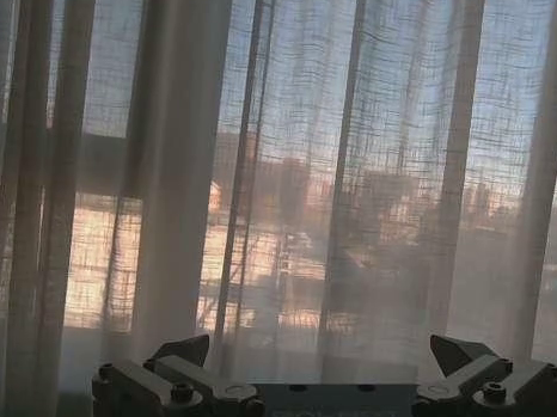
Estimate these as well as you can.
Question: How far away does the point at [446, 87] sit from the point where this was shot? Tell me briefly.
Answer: It's 33.0 in away.

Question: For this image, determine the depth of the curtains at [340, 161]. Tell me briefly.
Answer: Approximately 33.2 in.

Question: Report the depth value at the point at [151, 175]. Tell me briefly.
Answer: Roughly 34.6 in from the viewpoint.

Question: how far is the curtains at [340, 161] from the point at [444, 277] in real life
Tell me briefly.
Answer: Straight line: 11.1 in.

